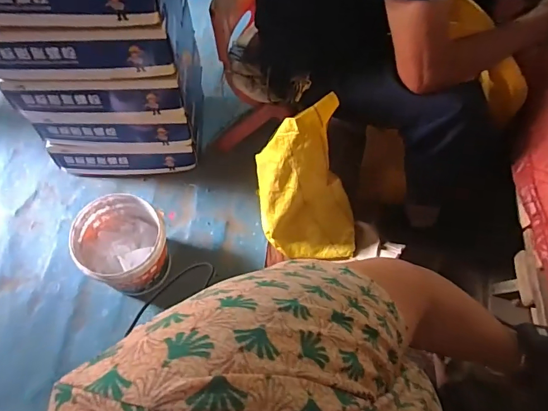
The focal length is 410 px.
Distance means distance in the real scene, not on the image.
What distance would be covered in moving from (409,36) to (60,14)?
0.61m

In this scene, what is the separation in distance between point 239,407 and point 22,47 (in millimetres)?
921

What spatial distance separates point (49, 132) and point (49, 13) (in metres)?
0.39

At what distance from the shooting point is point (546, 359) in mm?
467

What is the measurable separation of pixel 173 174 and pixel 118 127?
0.22 m

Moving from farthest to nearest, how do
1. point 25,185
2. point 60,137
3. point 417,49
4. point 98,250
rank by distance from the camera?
point 25,185, point 60,137, point 98,250, point 417,49

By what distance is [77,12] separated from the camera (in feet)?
2.48

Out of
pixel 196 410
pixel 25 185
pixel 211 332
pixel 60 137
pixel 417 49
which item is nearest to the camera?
pixel 196 410

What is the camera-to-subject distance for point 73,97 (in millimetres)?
947

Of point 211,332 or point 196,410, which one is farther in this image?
point 211,332

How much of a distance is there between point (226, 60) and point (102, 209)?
48.0cm

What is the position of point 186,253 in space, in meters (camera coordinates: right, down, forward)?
(-0.240, 0.134, 1.116)

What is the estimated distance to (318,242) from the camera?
1067 millimetres

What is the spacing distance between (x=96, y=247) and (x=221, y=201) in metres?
0.37

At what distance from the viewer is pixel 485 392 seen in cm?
52.8

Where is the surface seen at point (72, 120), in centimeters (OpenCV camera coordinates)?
(-50.0, -20.9, 102.4)

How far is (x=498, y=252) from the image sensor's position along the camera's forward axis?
1173 mm

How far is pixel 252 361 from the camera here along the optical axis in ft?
0.52

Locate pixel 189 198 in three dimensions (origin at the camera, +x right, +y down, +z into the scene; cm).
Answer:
(-24.8, -1.8, 119.9)

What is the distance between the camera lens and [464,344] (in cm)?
47.7

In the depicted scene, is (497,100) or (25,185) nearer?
(497,100)

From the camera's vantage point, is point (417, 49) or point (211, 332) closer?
point (211, 332)

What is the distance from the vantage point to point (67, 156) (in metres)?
1.14
